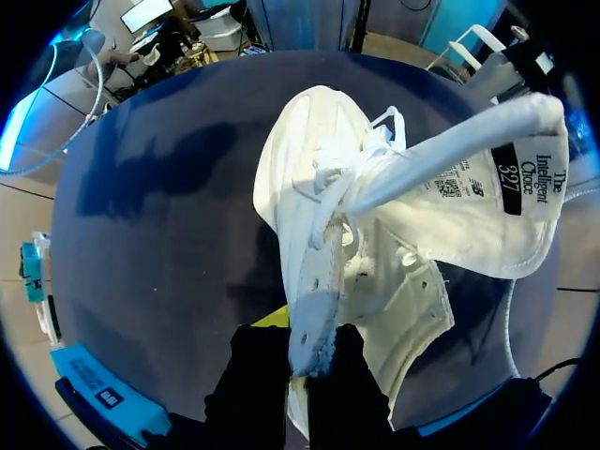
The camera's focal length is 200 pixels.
<question>Not the pixel distance, the real one: how far is pixel <451, 119> from pixel <193, 288>? A rough figure will do. Reply in plain English.</question>
<answer>The actual distance between pixel <451, 119> and pixel <193, 288> is close to 44 centimetres.</answer>
<question>In terms of depth, which comes first from the camera: pixel <451, 119> or pixel <152, 106>? Reply in plain English.</question>
<answer>Of pixel <451, 119> and pixel <152, 106>, the one in front from the camera's view is pixel <451, 119>.</answer>
<question>Can you tell if pixel <245, 76> is closer to the camera than pixel <219, 322>? Answer yes or no.</question>
<answer>no</answer>
<question>Is the camera closer to pixel <152, 96> than to pixel <455, 275>? Answer yes or no.</question>
<answer>no</answer>
<question>For this image, determine the depth of pixel <193, 288>. A rough figure will do. Reply in plain English.</question>
<answer>Looking through the camera, pixel <193, 288> is about 20 centimetres away.</answer>
<question>How far are pixel <152, 106> and pixel <455, 275> from each other? A rough figure will do. Reply in plain English.</question>
<answer>As the crow flies, pixel <152, 106> to pixel <455, 275> is 56 centimetres.</answer>
